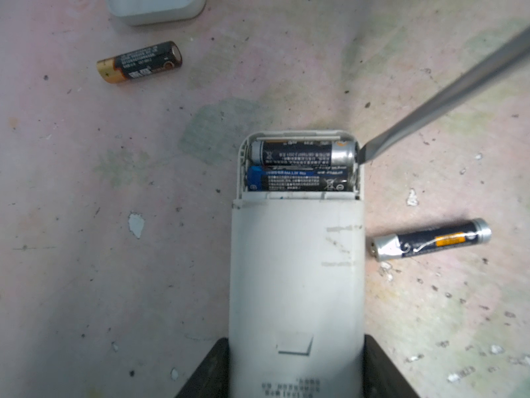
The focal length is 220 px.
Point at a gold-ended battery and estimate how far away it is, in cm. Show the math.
Location: (157, 58)
Edges: (99, 73), (180, 52)
Apparent size = √((180 − 99)² + (73 − 52)²) = 84 px
Actual size ≈ 4.5 cm
Depth = focal length × actual size ÷ apparent size = 220 × 4.5 ÷ 84 = 11.8 cm
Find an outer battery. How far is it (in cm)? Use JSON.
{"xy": [391, 246], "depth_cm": 9.0}
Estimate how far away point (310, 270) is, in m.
0.09
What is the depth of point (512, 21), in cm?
9.6
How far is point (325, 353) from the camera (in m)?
0.08
